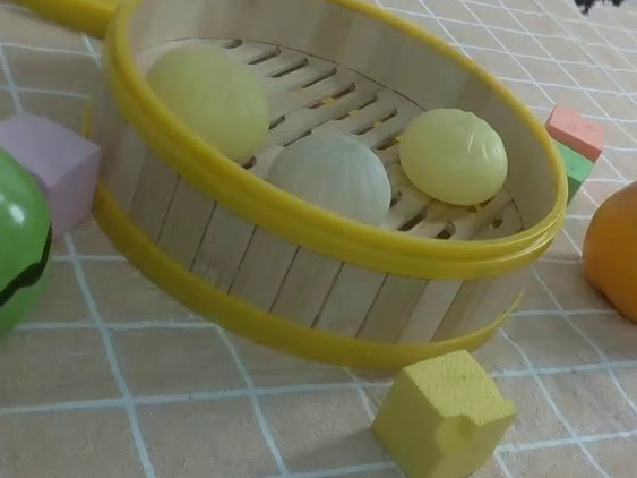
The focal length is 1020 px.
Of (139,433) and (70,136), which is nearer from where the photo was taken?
(139,433)

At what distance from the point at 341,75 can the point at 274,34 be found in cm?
4.4

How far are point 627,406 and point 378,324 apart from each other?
0.462 ft

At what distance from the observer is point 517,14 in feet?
2.86

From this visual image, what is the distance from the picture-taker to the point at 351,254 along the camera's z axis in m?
0.38

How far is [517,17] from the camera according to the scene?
86.1 cm

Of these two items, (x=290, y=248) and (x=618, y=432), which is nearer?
(x=290, y=248)

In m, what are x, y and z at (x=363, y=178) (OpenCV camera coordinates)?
(0.019, -0.025, 0.425)

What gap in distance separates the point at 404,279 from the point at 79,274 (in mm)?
126

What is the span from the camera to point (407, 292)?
40.0 cm

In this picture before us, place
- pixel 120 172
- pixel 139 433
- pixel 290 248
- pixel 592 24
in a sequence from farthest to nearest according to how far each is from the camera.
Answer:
pixel 592 24, pixel 120 172, pixel 290 248, pixel 139 433

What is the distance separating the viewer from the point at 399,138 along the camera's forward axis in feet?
1.80

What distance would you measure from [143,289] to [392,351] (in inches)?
4.08

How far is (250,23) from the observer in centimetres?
55.0

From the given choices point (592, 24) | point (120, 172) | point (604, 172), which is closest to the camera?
point (120, 172)

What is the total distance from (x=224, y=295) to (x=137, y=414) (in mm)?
66

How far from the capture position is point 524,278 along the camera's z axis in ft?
1.47

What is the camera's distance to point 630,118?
0.77m

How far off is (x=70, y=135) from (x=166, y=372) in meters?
0.11

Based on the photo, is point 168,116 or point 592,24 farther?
point 592,24

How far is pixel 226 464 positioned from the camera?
352mm

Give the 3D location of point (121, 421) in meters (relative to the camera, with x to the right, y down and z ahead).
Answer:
(-0.067, 0.063, 0.351)

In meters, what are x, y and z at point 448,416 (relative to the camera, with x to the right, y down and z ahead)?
(0.047, 0.063, 0.361)
